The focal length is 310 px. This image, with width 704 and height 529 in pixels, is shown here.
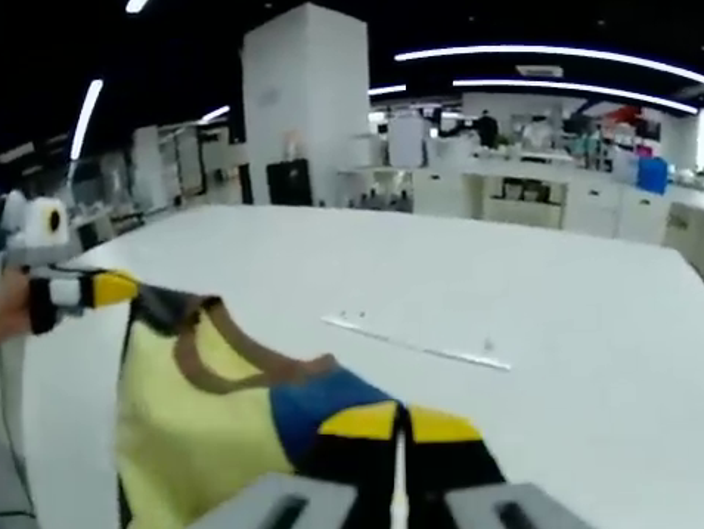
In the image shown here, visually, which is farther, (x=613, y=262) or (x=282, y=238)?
(x=282, y=238)

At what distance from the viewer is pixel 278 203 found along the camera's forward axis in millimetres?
2813

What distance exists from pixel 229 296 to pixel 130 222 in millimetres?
5154

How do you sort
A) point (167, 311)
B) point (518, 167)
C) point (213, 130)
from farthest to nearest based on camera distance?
1. point (213, 130)
2. point (518, 167)
3. point (167, 311)

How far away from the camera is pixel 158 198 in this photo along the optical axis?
4911mm

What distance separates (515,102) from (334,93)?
180.88 inches

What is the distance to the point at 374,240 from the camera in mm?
820

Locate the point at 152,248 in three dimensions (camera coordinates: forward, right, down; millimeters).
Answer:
(1031, -787, -57)

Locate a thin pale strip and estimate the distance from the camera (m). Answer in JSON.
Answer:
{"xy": [471, 359], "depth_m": 0.357}

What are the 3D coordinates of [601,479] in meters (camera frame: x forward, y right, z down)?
(0.157, 0.213, 0.199)

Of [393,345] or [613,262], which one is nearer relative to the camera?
[393,345]

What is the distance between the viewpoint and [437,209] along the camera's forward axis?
227.7 centimetres

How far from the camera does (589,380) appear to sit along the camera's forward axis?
0.888 ft

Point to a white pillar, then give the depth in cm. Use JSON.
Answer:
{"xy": [301, 101], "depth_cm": 257.0}

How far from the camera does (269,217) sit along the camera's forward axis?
1.207 m

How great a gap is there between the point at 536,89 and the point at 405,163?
4.942 metres

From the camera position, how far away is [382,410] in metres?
0.101

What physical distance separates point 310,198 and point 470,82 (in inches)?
192.53

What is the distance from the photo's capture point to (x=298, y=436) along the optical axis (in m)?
0.122
